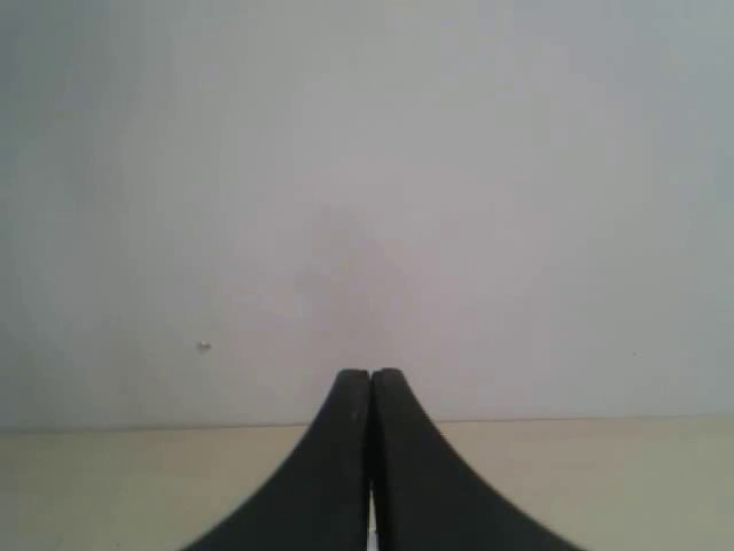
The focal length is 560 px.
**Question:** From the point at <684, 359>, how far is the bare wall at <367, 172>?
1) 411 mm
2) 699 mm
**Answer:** 1

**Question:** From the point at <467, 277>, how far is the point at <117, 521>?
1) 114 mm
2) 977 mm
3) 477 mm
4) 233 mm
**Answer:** 3

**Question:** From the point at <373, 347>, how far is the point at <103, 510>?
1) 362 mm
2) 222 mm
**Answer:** 1

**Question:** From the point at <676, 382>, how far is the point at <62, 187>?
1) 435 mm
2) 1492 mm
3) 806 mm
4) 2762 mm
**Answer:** 3

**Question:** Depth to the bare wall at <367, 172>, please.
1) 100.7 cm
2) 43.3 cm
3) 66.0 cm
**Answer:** 3

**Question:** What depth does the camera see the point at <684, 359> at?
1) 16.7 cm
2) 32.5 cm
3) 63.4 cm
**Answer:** 3

